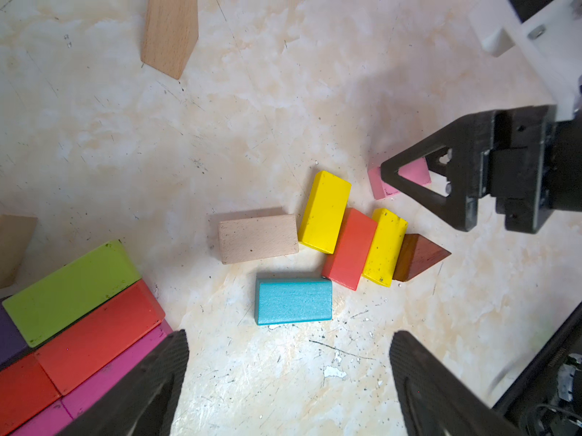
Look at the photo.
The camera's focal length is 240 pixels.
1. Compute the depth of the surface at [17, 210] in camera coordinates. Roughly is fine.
Somewhere near 15 centimeters.
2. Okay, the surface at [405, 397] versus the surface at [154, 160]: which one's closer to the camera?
I'd say the surface at [405, 397].
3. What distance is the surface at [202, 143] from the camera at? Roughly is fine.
About 19 centimeters.
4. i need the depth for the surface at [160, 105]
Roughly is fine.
Its depth is about 18 centimeters.
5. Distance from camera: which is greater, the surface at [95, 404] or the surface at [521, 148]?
The surface at [521, 148], it's more distant.
